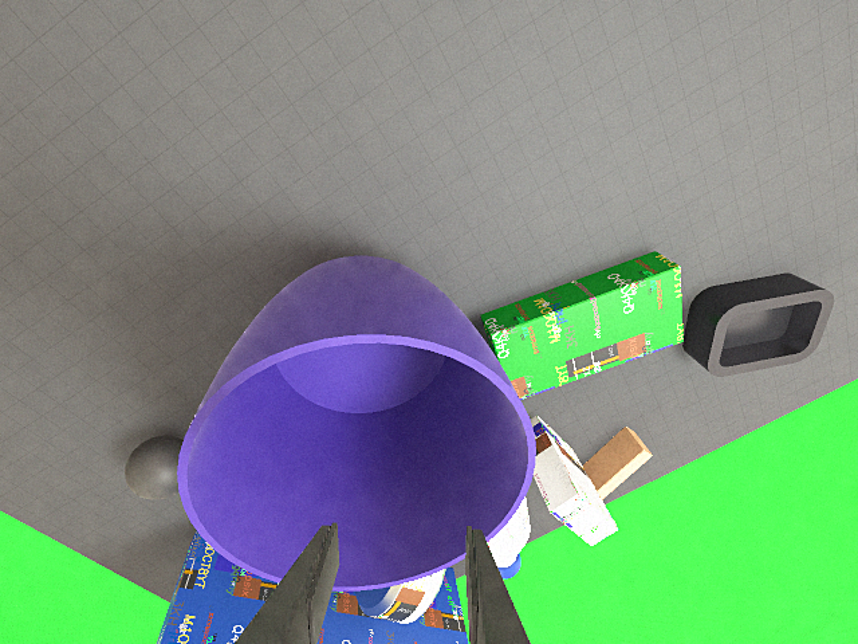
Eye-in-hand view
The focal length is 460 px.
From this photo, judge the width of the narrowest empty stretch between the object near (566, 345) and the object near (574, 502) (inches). 1.7
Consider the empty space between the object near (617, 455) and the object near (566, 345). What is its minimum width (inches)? 3.5
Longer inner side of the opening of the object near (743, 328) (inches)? 2.6
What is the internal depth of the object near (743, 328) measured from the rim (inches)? 0.8
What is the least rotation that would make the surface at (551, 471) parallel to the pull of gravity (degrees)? 0
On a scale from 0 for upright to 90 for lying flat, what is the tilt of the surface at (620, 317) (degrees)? 90
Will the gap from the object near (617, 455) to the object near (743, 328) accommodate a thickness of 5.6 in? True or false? False.
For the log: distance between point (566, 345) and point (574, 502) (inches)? 3.9
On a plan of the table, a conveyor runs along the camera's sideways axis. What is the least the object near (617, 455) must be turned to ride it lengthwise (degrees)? 53
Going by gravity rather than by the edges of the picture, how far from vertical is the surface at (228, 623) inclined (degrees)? 0
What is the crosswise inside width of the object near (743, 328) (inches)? 1.6
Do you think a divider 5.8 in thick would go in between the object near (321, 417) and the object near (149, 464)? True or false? False.
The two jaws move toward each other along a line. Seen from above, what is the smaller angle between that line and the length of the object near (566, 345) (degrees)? 19
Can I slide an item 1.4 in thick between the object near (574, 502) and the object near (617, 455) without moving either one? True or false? False.
